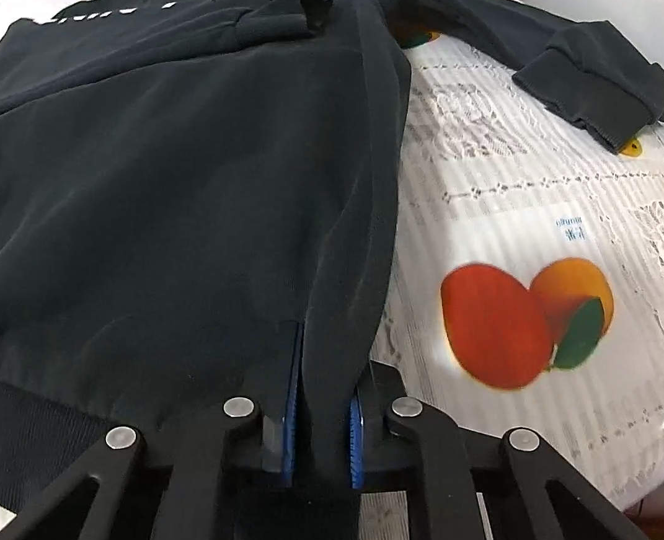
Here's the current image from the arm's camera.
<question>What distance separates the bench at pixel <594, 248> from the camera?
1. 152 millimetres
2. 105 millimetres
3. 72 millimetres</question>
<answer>1</answer>
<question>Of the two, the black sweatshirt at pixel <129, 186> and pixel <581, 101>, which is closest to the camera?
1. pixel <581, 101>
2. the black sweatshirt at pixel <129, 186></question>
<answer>2</answer>
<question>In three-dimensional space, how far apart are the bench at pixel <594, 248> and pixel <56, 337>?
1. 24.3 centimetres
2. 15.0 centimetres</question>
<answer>1</answer>
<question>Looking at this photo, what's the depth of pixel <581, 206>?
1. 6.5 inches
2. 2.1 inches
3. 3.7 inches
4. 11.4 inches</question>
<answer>1</answer>
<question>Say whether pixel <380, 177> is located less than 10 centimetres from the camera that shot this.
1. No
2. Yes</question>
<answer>1</answer>
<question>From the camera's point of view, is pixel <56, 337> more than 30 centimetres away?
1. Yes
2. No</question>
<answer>2</answer>
